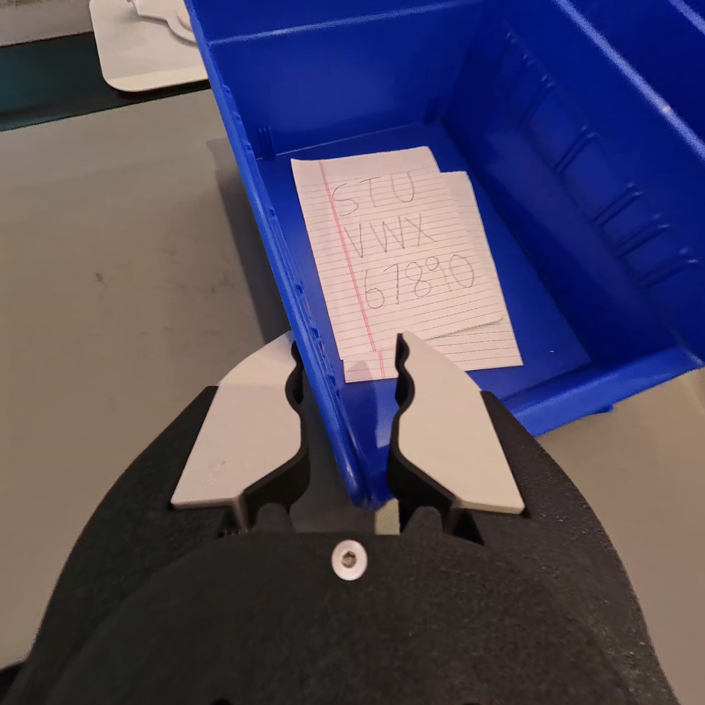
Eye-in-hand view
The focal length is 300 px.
(1) Give me the range from the camera to the spot at pixel [596, 499]. Measure in cm. Round it. Number only.
Solution: 19
(2) Give me the range from the camera to the spot at pixel [202, 353]. Measure in cm. Round it. Number only.
Solution: 20
(3) Give me the range from the camera to the spot at pixel [1, 608]. Measure in cm. Round it. Number only.
Solution: 16
(4) Give me the range from the camera to the spot at pixel [617, 438]. Measure in cm. Round it. Number only.
Solution: 20
(5) Give me the range from the camera to the spot at pixel [52, 443]. Measure in cm. Round it. Number only.
Solution: 18
(6) Give me the range from the camera to the spot at pixel [229, 220]. Measure in cm. Round it. Number only.
Solution: 24
